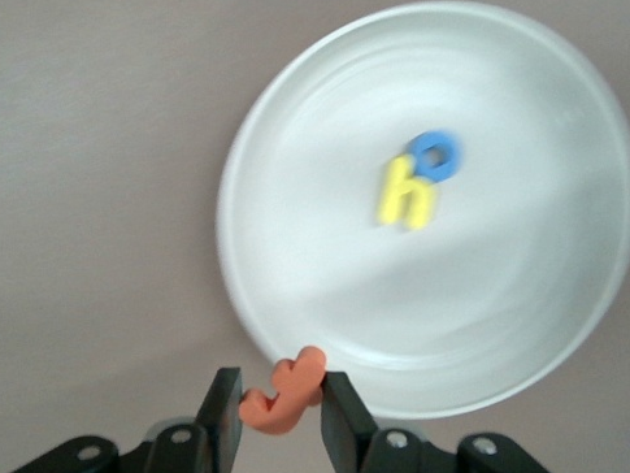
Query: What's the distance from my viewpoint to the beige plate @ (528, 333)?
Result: It's 26.7 cm away.
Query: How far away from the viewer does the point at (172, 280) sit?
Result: It's 26.0 cm away.
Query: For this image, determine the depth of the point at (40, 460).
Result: About 11.1 cm.
